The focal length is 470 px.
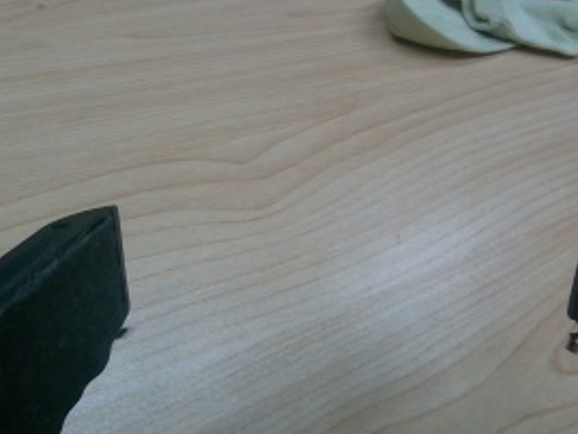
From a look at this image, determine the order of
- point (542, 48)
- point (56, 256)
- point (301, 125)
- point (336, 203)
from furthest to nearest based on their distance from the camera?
point (542, 48), point (301, 125), point (336, 203), point (56, 256)

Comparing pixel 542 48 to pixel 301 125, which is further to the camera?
pixel 542 48

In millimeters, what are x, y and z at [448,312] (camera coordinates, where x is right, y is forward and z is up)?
(51, 147, -30)

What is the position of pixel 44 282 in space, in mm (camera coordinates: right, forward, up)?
(-34, 66, -9)

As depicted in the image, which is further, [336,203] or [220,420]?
[336,203]

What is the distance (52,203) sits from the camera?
167mm

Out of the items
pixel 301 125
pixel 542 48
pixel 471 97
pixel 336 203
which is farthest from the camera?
pixel 542 48

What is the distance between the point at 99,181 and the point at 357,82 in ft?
0.422

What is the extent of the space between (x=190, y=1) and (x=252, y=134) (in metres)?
0.129

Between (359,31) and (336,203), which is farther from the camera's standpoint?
(359,31)

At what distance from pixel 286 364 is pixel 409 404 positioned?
0.036 meters

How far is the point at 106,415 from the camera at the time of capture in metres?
0.122

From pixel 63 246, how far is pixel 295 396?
0.262 feet

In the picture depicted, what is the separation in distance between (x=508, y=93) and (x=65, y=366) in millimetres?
232

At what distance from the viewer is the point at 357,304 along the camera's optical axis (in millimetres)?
148

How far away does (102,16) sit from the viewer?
0.258 m

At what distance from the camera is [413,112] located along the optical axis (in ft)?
0.708

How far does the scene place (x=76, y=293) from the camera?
74 mm

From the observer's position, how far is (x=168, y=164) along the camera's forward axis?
0.602 feet

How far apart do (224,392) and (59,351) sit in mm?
66

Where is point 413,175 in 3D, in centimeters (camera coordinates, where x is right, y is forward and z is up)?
(5.1, 18.8, 1.7)

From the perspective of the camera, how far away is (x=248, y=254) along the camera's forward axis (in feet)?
0.518

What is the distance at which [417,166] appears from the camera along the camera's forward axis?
0.628 ft
